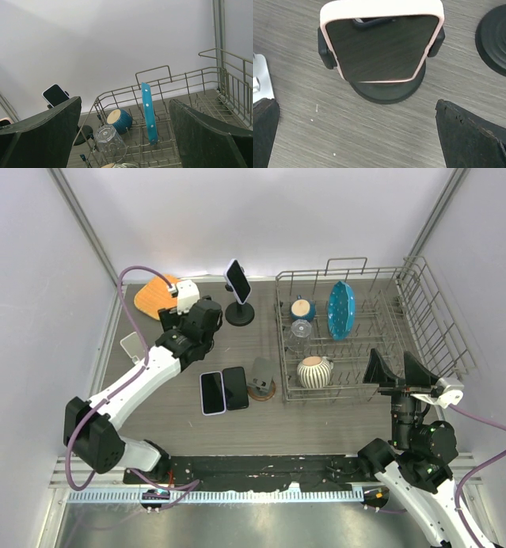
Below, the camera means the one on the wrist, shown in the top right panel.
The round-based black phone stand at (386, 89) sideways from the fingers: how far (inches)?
Right by 1.4 in
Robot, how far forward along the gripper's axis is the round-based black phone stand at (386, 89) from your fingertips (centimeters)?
13.6 cm
